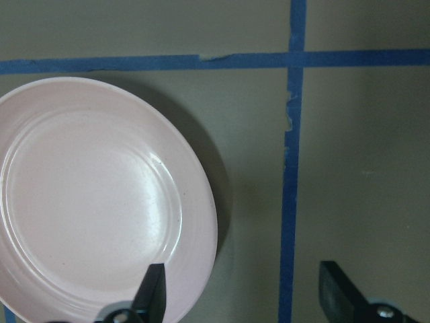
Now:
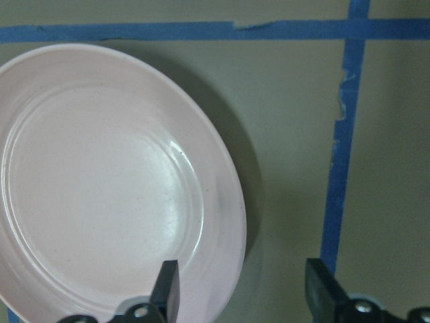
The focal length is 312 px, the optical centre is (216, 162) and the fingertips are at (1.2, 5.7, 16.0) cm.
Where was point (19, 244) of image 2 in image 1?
[16, 252]
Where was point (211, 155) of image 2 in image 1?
[186, 163]
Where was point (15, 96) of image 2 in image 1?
[13, 121]
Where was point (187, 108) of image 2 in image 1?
[163, 126]
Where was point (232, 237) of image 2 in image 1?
[206, 232]
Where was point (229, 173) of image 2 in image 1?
[201, 179]
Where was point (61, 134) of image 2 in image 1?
[54, 151]
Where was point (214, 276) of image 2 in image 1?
[193, 267]
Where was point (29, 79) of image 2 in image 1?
[26, 106]
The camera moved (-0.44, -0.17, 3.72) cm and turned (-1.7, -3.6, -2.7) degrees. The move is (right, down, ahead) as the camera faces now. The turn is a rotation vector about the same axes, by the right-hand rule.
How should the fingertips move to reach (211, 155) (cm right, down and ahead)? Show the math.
Match in image 1: (186, 163)
Lens distortion: small
With the camera's turn undone = (186, 163) rotated by (1.7, 3.6, 2.7) degrees = (206, 153)
Shift in x = 206 - 211 = -5 px, too small to triangulate
Estimated depth ~ 18.0 cm
Right of the camera = (x - centre x) * depth / focal length = (211 - 216) * 18.0 / 312 = -0.3 cm
Down from the camera = (y - centre y) * depth / focal length = (155 - 162) * 18.0 / 312 = -0.4 cm
Offset = (right, down, depth) - fingertips = (-0.3, -0.4, 18.0) - (1.2, 5.7, 16.0) = (-1.5, -6.1, 2.0) cm
Would closing now pinch that exact spot? no
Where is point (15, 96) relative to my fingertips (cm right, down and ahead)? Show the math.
Match in image 1: (13, 121)
Lens distortion: small
With the camera's turn undone = (13, 121) rotated by (1.7, 3.6, 2.7) degrees = (41, 104)
Shift in x = 41 - 15 = 26 px
Pixels from centre = 41 - 216 = -175 px
Depth = (focal length * move right - pixels from centre * move ahead) / shift = (312 * (-0.44) - (-175) * 3.72) / 26 = (-137.28 - (-651)) / 26 = 513.72 / 26 = 19.8 cm
Right of the camera = (x - centre x) * depth / focal length = (15 - 216) * 19.8 / 312 = -12.8 cm
Down from the camera = (y - centre y) * depth / focal length = (96 - 162) * 19.8 / 312 = -4.2 cm
Offset = (right, down, depth) - fingertips = (-12.8, -4.2, 19.8) - (1.2, 5.7, 16.0) = (-14.0, -9.9, 3.8) cm
Would closing now pinch that exact spot? no
